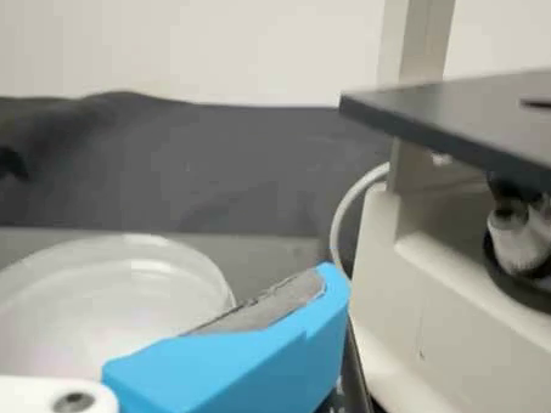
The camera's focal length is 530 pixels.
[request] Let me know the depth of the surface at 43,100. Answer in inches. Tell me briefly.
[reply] In camera coordinates, the surface at 43,100 has a depth of 42.9 in.
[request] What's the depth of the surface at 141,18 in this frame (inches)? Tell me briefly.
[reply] The z-distance from the camera to the surface at 141,18 is 40.0 in.
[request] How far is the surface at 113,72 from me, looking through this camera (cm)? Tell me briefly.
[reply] The surface at 113,72 has a depth from the camera of 106.8 cm.
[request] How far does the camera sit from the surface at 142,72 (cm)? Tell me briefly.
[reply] From the lens, the surface at 142,72 is about 106.2 cm away.
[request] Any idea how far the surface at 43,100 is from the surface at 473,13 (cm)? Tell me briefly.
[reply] The distance of the surface at 43,100 from the surface at 473,13 is about 84.4 cm.
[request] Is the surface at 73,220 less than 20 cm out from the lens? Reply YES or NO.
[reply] NO.
